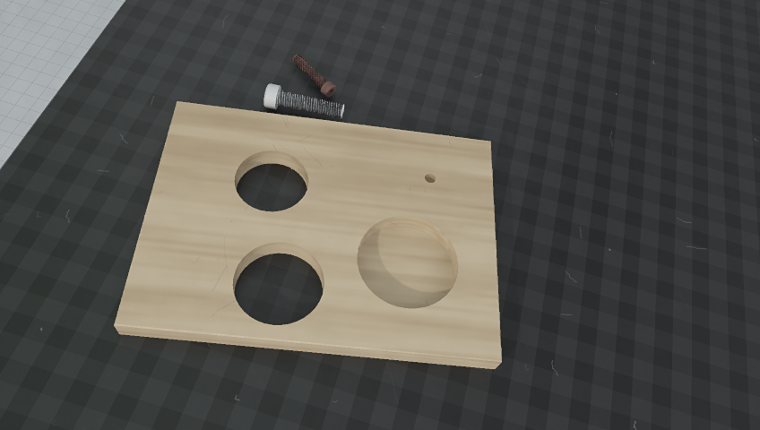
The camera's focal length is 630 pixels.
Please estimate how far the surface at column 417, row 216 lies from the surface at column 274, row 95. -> about 3.8 inches
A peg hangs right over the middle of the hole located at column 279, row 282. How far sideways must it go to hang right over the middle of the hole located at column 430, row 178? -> about 3.6 inches
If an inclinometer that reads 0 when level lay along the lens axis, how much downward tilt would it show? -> about 59°
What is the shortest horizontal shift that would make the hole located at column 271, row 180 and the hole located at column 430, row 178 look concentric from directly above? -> about 3.0 inches
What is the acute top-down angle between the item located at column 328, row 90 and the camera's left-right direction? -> about 48°
